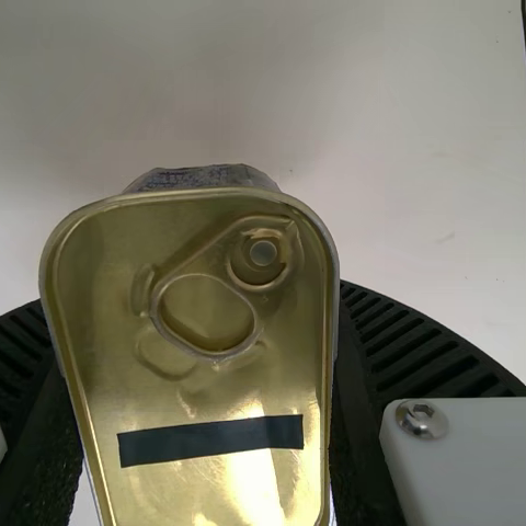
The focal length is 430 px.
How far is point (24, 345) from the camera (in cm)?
8.7
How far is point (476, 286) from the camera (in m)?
0.210
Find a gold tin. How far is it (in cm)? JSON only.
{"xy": [190, 300], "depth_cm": 8.1}
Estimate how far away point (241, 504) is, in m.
0.091
